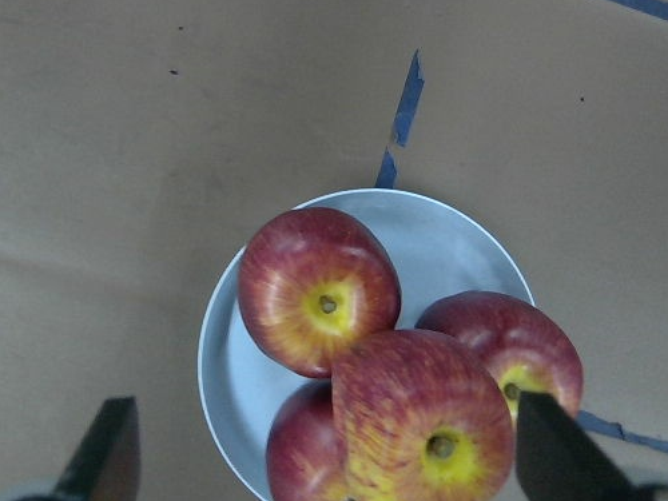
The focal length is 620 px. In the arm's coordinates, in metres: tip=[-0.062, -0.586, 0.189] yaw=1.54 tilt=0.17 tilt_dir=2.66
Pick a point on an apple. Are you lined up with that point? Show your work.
Apple: pixel (318, 286)
Where the gripper would land: (290, 333)
Offset right in the image ≈ 0.012 m
Offset up in the image ≈ 0.020 m
Image right, in the arm's axes = (cos(yaw), sin(yaw)) = (cos(1.54), sin(1.54)) = (0.031, 1.000)
Image up, in the arm's axes = (-sin(yaw), cos(yaw)) = (-1.000, 0.031)
Move = offset right × image right + offset up × image up = 0.012 × (0.031, 1.000) + 0.020 × (-1.000, 0.031) = (-0.020, 0.013) m
Target = tip + move = (-0.062, -0.586) + (-0.020, 0.013) = (-0.082, -0.573) m
Length of the move = √((-0.020)² + 0.013²) = 0.024 m
Lined up (within 0.02 m)? 0.024 ≥ 0.02, so no
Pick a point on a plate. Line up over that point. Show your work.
Plate: pixel (442, 253)
Where the gripper would land: (290, 333)
Offset right in the image ≈ 0.088 m
Offset up in the image ≈ 0.029 m
Image right, in the arm's axes = (cos(yaw), sin(yaw)) = (cos(1.54), sin(1.54)) = (0.031, 1.000)
Image up, in the arm's axes = (-sin(yaw), cos(yaw)) = (-1.000, 0.031)
Move = offset right × image right + offset up × image up = 0.088 × (0.031, 1.000) + 0.029 × (-1.000, 0.031) = (-0.026, 0.089) m
Target = tip + move = (-0.062, -0.586) + (-0.026, 0.089) = (-0.088, -0.497) m
Length of the move = √((-0.026)² + 0.089²) = 0.093 m
Lined up to begin with (within 0.02 m)? 0.093 ≥ 0.02, so no
